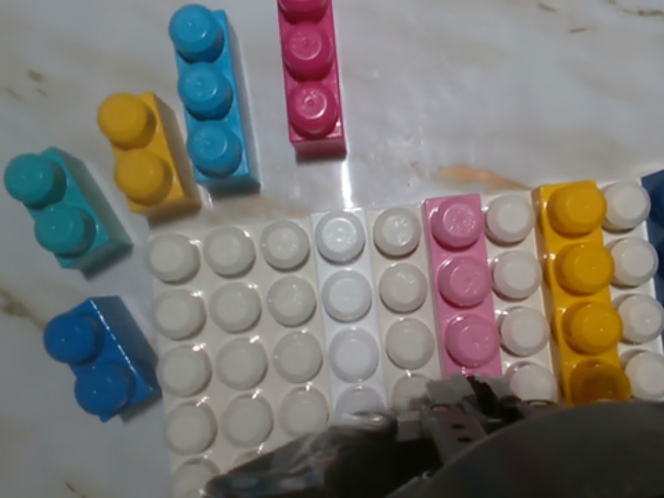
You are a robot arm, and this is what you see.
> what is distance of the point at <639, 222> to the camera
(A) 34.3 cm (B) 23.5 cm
A
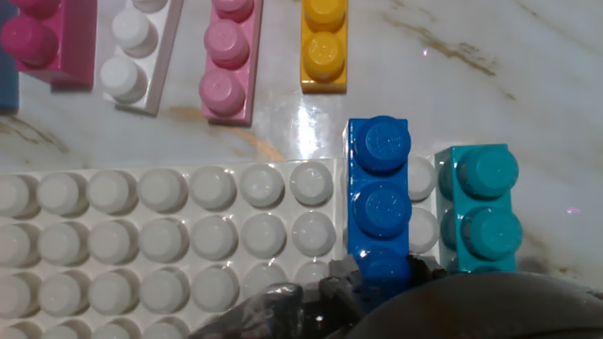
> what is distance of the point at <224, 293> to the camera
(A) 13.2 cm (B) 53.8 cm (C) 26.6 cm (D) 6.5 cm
C
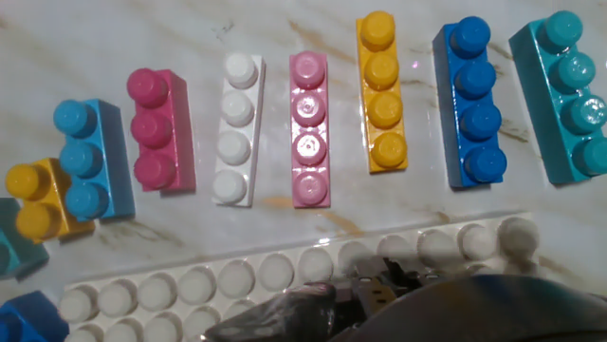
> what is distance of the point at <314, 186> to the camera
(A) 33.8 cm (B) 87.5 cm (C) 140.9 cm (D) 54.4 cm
A
